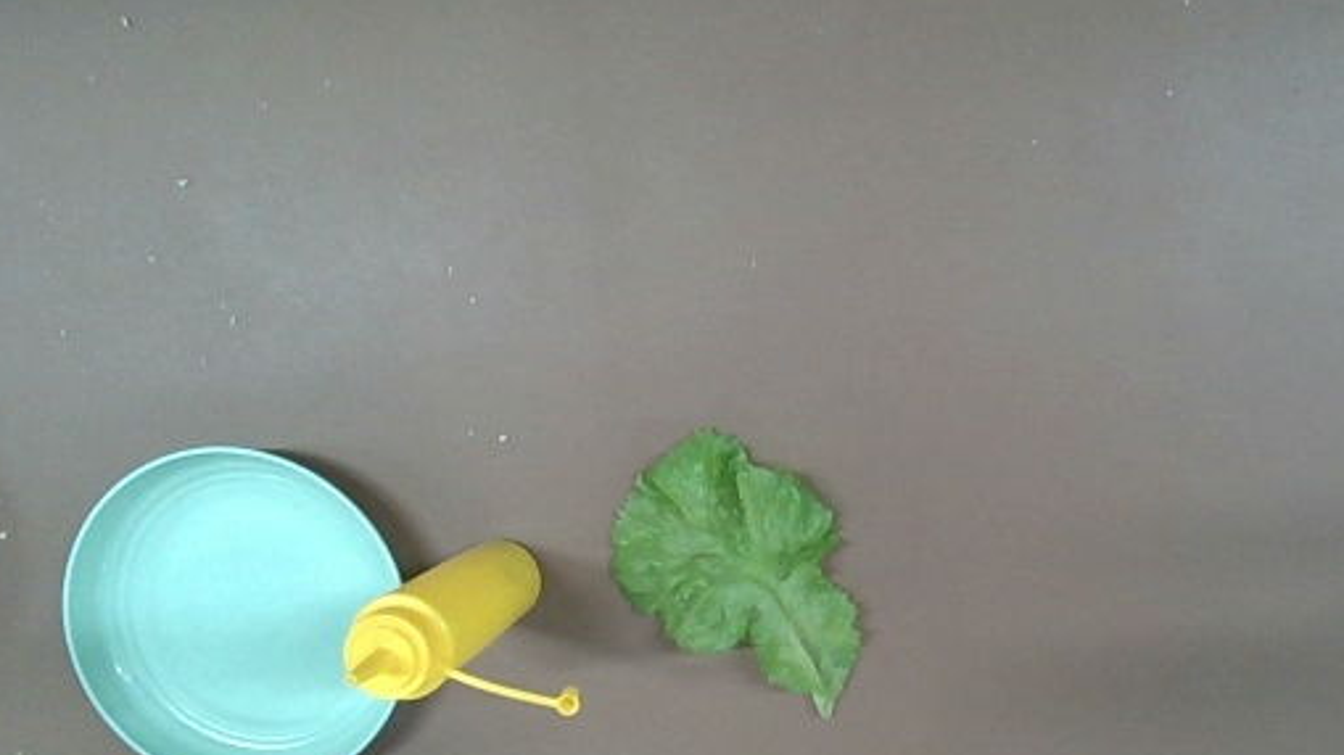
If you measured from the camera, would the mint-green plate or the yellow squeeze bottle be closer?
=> The yellow squeeze bottle
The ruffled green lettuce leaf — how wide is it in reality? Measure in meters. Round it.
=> 0.14 m
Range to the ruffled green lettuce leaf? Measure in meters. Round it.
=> 0.56 m
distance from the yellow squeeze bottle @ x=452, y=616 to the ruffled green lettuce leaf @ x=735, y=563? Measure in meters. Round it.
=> 0.16 m
